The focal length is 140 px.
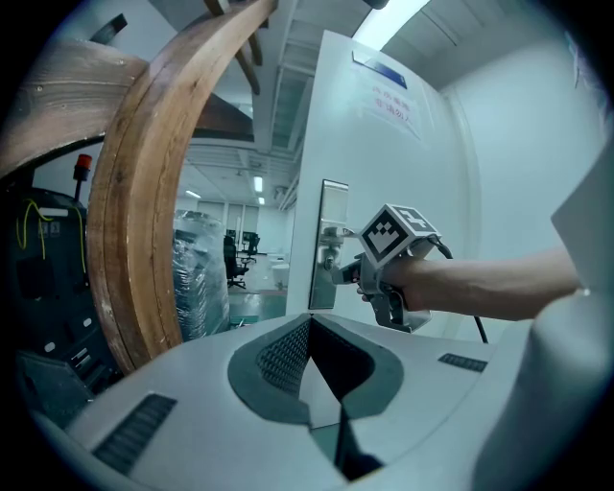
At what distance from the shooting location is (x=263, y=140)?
1.817 meters

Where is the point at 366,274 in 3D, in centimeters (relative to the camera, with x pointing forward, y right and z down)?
(19.5, 8.2, 4.2)

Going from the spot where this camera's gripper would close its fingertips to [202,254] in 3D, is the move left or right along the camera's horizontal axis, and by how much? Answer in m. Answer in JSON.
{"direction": "left", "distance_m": 0.585}

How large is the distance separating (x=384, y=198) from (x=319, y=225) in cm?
21.3

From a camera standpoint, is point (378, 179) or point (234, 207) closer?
point (378, 179)

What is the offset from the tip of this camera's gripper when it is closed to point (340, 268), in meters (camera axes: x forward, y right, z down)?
(0.258, 0.073, 0.007)

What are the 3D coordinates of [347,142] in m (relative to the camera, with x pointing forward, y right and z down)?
(0.340, 0.106, -0.279)

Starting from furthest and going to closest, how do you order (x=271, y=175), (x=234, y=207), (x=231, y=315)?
(x=234, y=207) > (x=271, y=175) > (x=231, y=315)

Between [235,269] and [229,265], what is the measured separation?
0.169 metres

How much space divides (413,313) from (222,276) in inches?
43.70

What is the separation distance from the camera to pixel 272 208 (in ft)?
11.621

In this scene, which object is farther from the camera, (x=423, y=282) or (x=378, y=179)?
(x=378, y=179)

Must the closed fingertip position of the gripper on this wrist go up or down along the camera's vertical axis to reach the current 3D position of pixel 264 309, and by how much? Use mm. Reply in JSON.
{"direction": "down", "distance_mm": 789}

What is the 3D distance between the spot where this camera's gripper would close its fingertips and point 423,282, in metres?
0.138

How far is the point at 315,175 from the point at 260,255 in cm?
353.6

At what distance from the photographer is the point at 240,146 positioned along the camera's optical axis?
1.951 m

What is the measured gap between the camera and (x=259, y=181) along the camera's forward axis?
3.267 m

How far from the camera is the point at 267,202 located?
11.476 ft

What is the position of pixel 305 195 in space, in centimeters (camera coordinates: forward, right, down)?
(33.0, -0.8, -11.7)

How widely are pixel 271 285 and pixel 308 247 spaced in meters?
2.950

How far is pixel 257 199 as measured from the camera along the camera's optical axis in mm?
3463

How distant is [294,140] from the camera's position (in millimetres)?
1924

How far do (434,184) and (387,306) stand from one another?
549mm

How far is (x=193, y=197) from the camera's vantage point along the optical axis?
3.300 m

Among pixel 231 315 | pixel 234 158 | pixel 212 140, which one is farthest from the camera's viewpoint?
pixel 234 158

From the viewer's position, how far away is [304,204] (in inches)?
13.05

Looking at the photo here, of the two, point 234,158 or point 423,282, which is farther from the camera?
point 234,158
